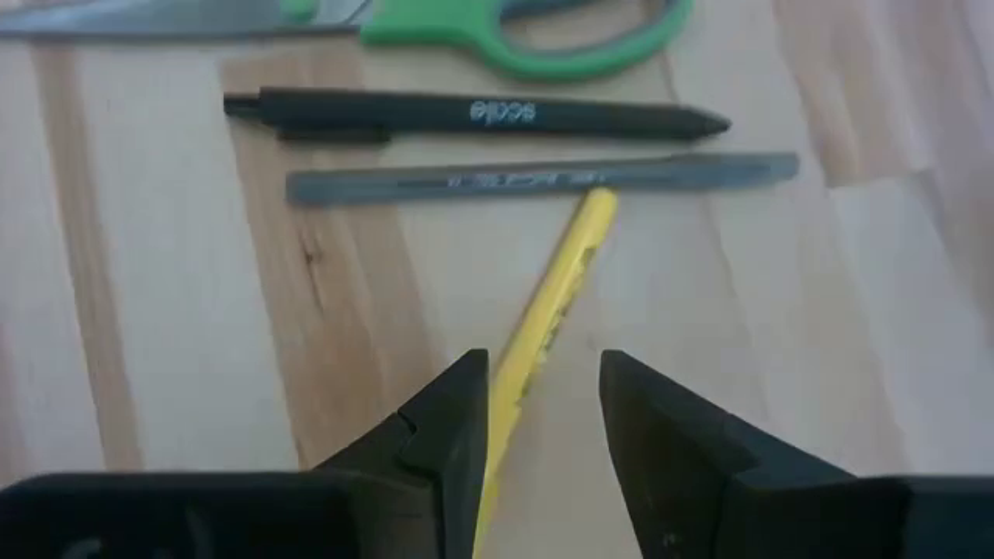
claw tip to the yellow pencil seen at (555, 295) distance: 3.4 cm.
